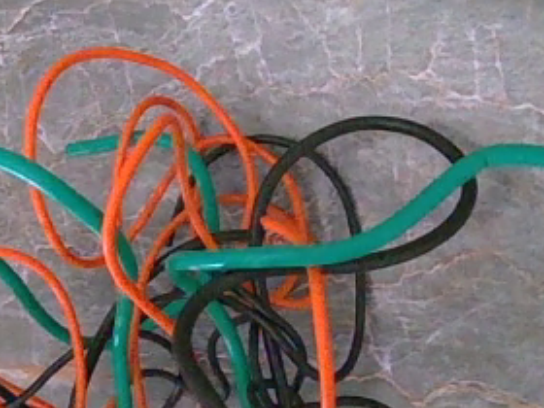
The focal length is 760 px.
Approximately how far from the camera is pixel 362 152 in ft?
0.500

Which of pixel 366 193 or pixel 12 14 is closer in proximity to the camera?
pixel 366 193

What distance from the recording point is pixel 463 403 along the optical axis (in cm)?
14.7

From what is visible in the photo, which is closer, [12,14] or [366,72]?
[366,72]

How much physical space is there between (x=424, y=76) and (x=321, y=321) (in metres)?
0.052

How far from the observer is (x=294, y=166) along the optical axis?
158 millimetres

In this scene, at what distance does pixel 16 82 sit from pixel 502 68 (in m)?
0.116

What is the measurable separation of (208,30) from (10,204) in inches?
2.77

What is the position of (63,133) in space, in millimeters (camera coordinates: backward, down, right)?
(-183, -17, -51)

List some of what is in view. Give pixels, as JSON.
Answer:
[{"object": "cables", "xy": [156, 302]}]

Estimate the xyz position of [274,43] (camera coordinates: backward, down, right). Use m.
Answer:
(-0.159, -0.033, 0.000)

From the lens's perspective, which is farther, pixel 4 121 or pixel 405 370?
pixel 4 121

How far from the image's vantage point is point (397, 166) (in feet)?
0.492

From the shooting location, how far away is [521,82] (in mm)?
140

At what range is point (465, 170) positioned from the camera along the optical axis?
135 millimetres

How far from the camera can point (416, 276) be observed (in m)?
0.149

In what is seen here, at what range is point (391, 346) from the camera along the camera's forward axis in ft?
0.500
